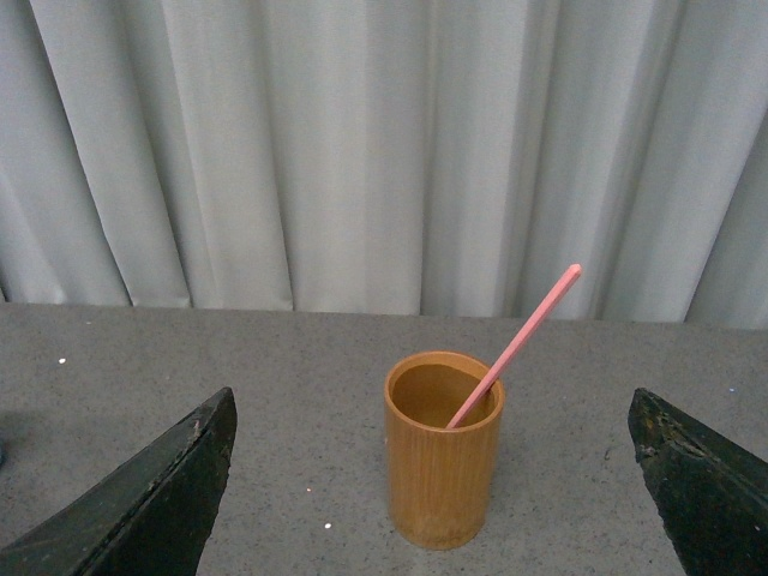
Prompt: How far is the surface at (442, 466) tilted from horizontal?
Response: 90 degrees.

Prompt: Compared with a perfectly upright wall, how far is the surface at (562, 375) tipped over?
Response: 90 degrees.

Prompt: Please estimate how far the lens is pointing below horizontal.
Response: 31 degrees.

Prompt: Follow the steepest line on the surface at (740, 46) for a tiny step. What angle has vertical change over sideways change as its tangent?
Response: 90 degrees.

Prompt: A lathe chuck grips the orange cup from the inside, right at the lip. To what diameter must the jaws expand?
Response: 8 centimetres.

